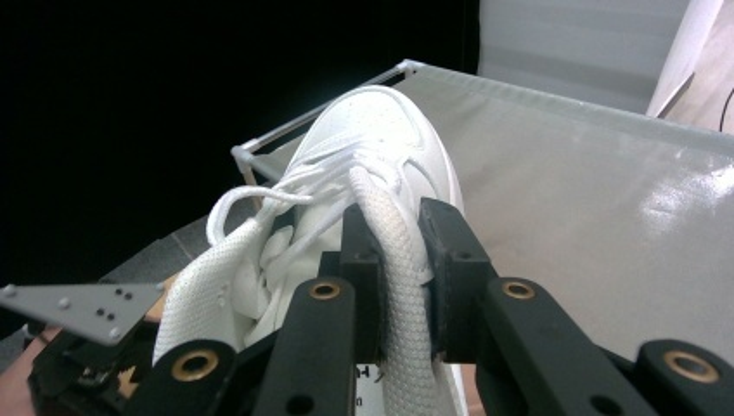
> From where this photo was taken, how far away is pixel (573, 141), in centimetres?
33.0 centimetres
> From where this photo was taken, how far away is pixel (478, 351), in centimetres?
7.5 centimetres
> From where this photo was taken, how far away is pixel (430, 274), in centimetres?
8.6 centimetres
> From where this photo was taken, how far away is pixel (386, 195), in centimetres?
10.1 centimetres
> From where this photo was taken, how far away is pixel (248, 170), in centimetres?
38.8 centimetres
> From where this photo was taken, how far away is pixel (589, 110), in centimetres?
35.8 centimetres
